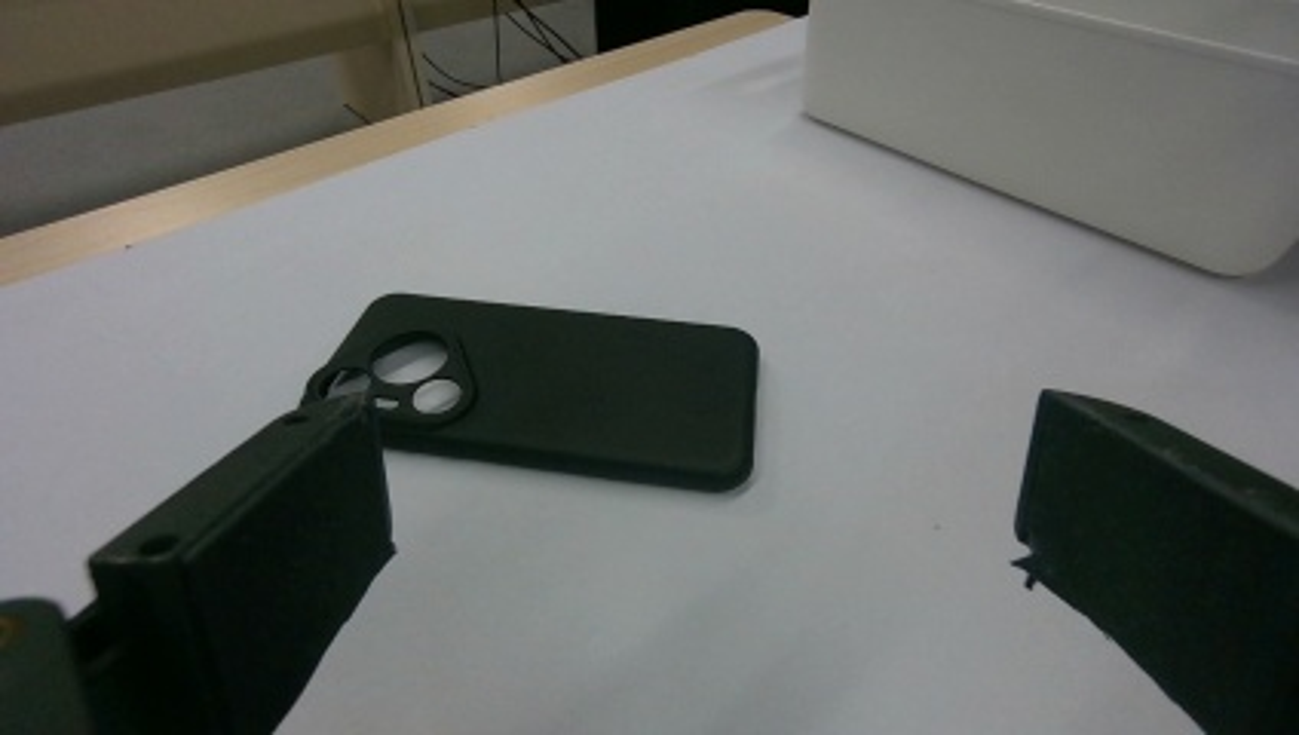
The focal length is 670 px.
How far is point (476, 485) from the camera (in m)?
0.222
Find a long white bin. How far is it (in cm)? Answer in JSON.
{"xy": [1058, 124], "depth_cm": 32.7}
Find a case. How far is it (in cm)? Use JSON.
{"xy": [583, 393], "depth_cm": 24.3}
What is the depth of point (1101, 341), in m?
0.285
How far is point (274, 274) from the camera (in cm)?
30.2
